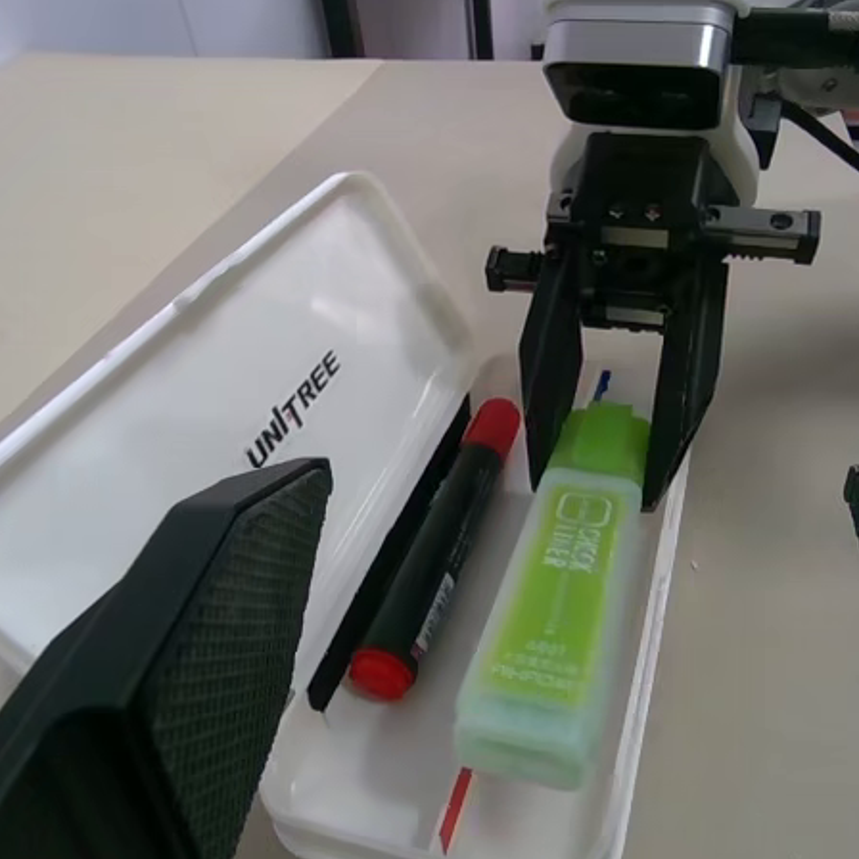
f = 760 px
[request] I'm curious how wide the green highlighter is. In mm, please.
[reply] 29 mm.
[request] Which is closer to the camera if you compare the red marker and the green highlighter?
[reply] The green highlighter.
